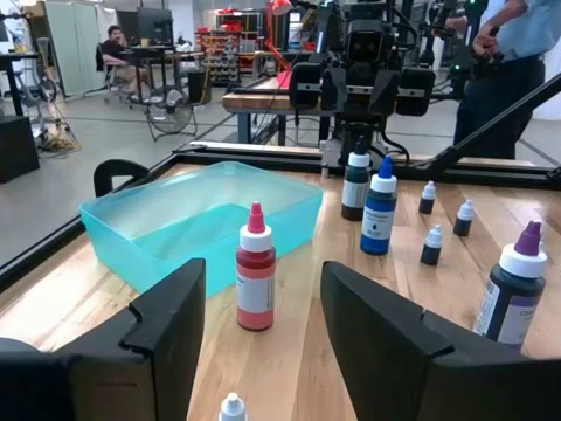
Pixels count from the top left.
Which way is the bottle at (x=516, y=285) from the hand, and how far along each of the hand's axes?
right 7 inches, down 3 inches, forward 5 inches
